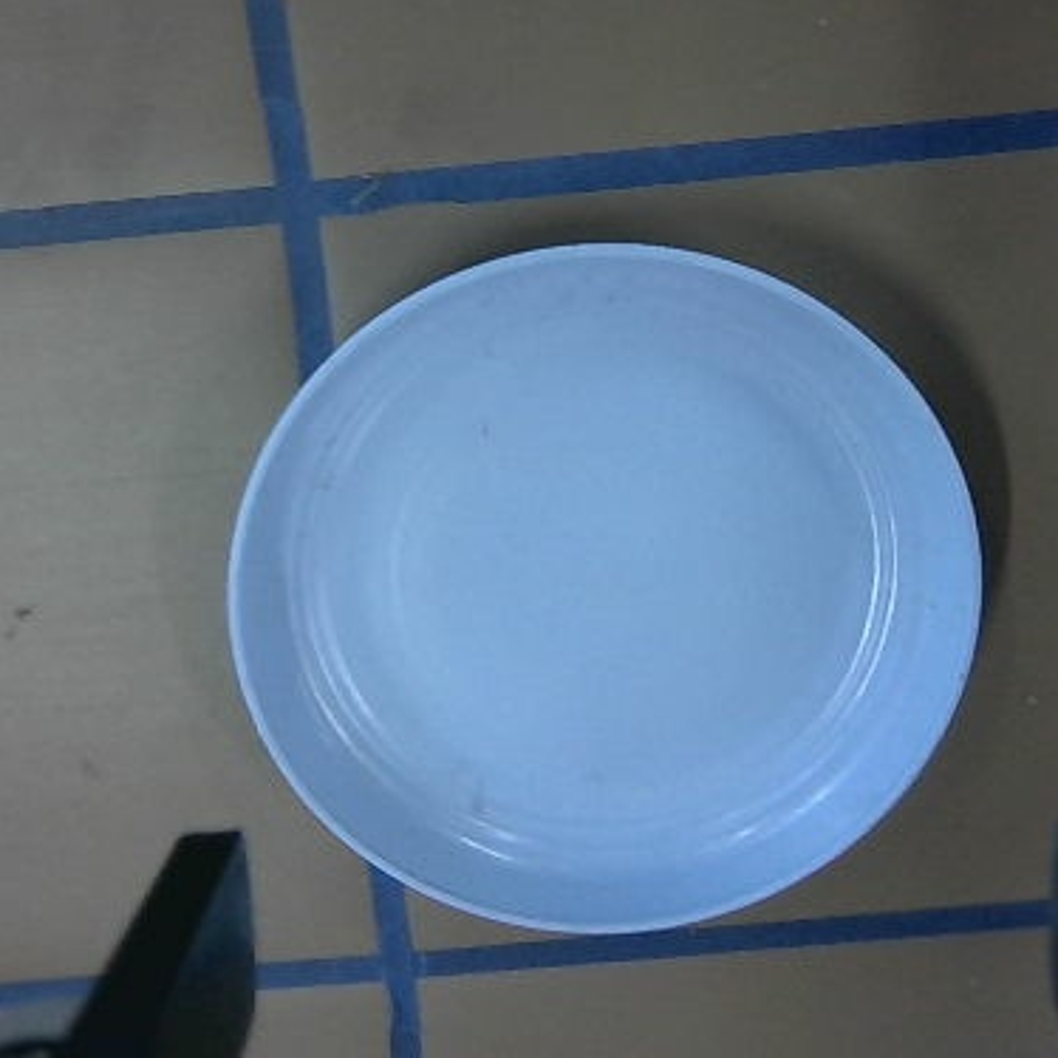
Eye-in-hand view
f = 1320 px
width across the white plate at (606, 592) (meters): 0.20
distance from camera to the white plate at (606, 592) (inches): 15
